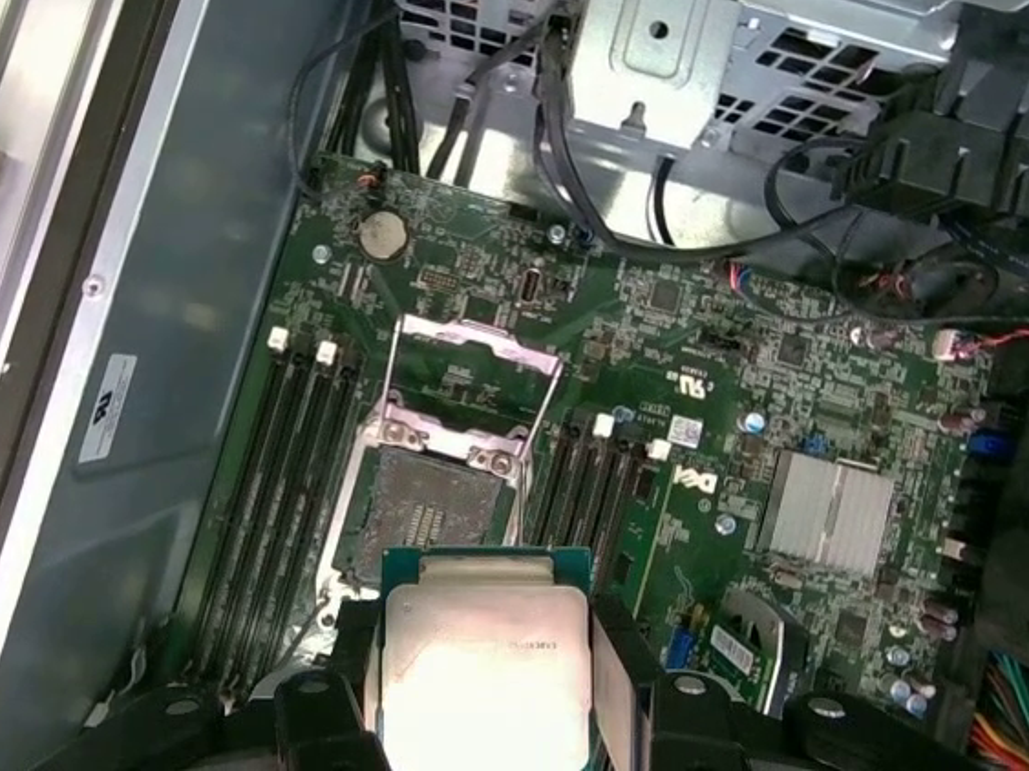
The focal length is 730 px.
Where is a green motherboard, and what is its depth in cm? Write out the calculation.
Position in the image: (737, 459)
Edges: (234, 411), (929, 593)
Size in the image = √((929 - 234)² + (593 - 411)²) = 718 px
Physical size ≈ 29.9 cm
Depth = focal length · physical size / size in the image = 730 · 29.9 / 718 = 30.4 cm
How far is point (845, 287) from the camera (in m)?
0.307
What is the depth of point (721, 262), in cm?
31.0
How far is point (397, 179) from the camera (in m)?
0.313
